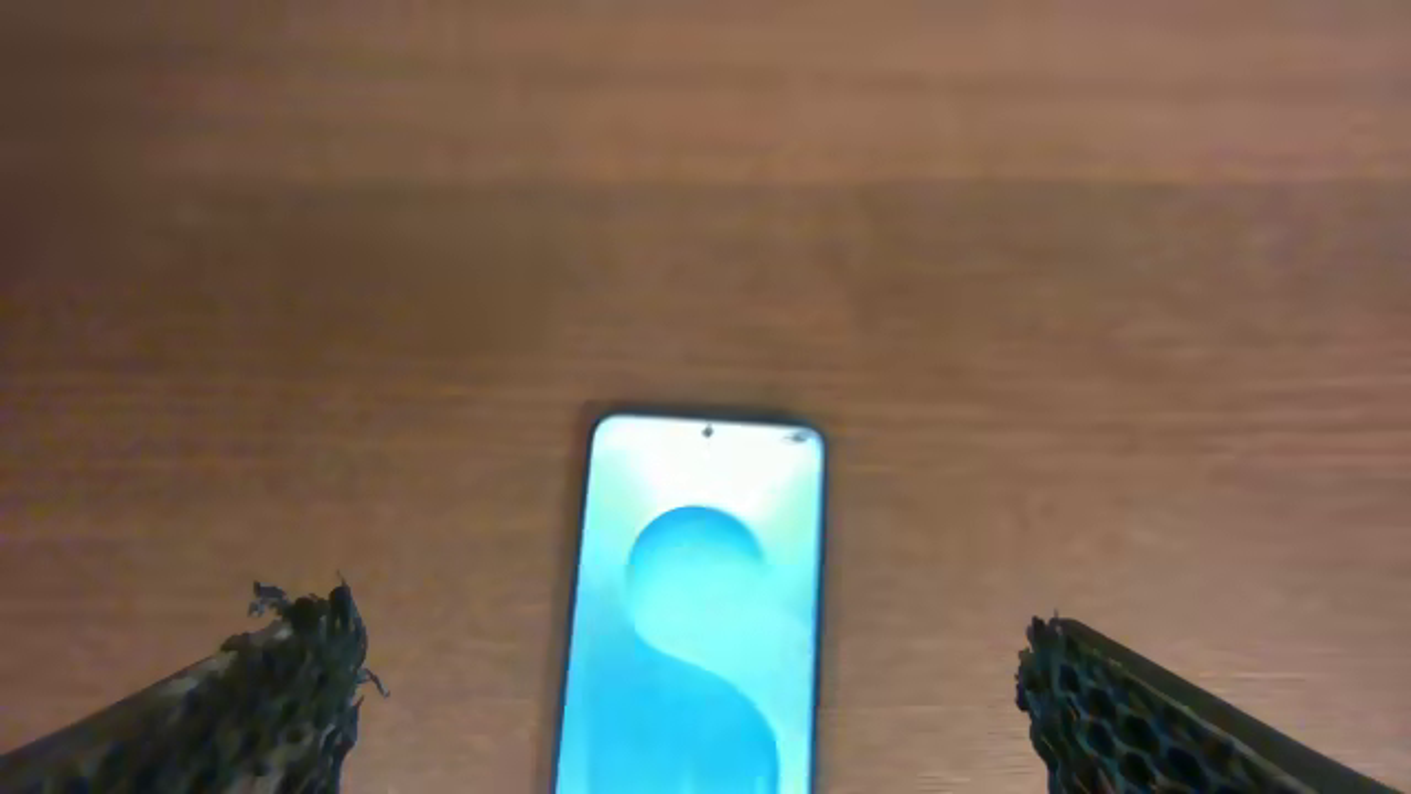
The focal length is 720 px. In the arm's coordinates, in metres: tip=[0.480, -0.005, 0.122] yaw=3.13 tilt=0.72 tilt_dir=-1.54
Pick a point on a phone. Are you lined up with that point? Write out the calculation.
Phone: pixel (695, 596)
Going straight down, the gripper lands at: (716, 616)
Error right in the picture: about -0.007 m
Error up in the picture: about 0.006 m
Picture right, in the arm's axes = (cos(yaw), sin(yaw)) = (cos(3.13), sin(3.13)) = (-1.000, 0.012)
Picture up, in the arm's axes = (-sin(yaw), cos(yaw)) = (-0.012, -1.000)
Move = error right * picture right + error up * picture up = -0.007 * (-1.000, 0.012) + 0.006 * (-0.012, -1.000) = (0.007, -0.006) m
Target = tip + move = (0.480, -0.005) + (0.007, -0.006) = (0.487, -0.011) m
Length of the move = sqrt(0.007^2 + (-0.006)^2) = 0.009 m
Lined up (within 0.02 m)? 0.009 < 0.02, so yes
